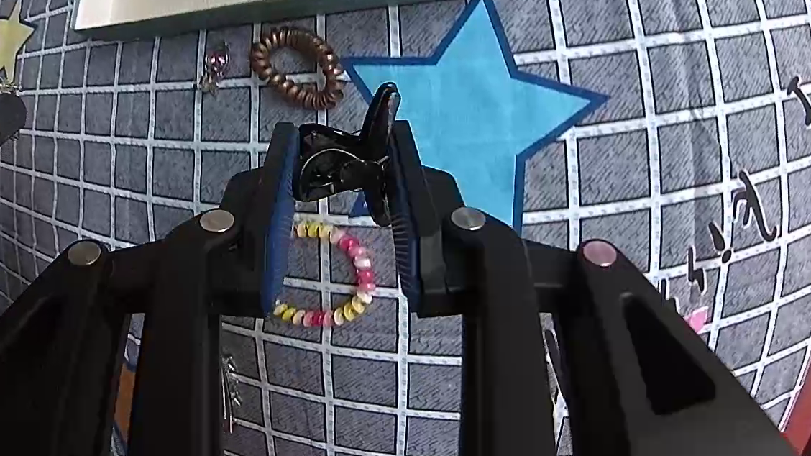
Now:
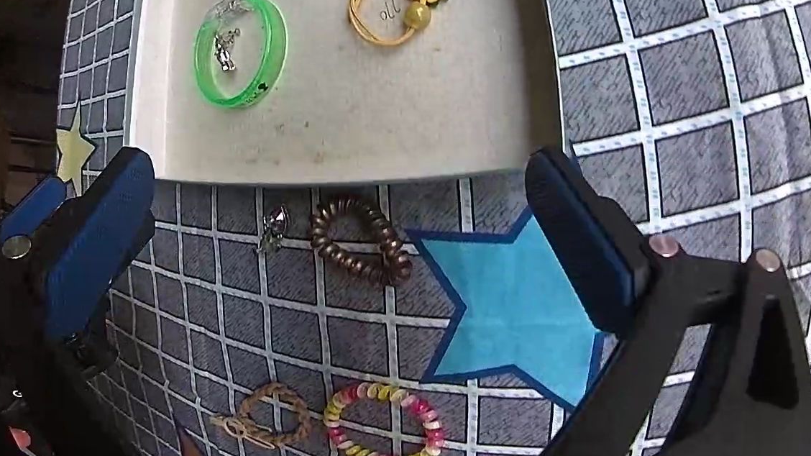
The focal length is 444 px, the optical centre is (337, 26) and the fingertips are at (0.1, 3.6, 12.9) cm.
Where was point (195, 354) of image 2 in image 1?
[118, 224]
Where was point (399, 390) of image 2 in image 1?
[329, 226]
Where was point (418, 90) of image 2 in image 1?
out of view
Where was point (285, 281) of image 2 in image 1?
[220, 123]
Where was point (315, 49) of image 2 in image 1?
out of view
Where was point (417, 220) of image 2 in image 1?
[350, 48]
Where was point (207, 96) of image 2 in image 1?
out of view
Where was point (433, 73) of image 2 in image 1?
out of view
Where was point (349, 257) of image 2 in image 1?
[285, 82]
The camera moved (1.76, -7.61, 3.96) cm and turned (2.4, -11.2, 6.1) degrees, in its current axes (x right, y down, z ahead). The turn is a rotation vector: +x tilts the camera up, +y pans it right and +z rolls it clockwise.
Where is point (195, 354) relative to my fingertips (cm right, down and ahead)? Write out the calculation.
In image 1: (118, 224)
Lens distortion: too large to triangulate
Depth ≈ 25.4 cm
Right of the camera ≈ -10.7 cm
Down from the camera ≈ 24.7 cm
From the fingertips = (right, down, depth) - fingertips = (-10.7, 24.7, 25.4) - (0.1, 3.6, 12.9) = (-10.8, 21.1, 12.5) cm
If I closed now, would that point be between the fingertips? no
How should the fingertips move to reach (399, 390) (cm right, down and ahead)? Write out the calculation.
In image 1: (329, 226)
Lens distortion: too large to triangulate
Depth ≈ 16.9 cm
Right of the camera ≈ 3.2 cm
Down from the camera ≈ 18.7 cm
From the fingertips = (right, down, depth) - fingertips = (3.2, 18.7, 16.9) - (0.1, 3.6, 12.9) = (3.1, 15.1, 4.0) cm
If I closed now, would that point be between the fingertips? no
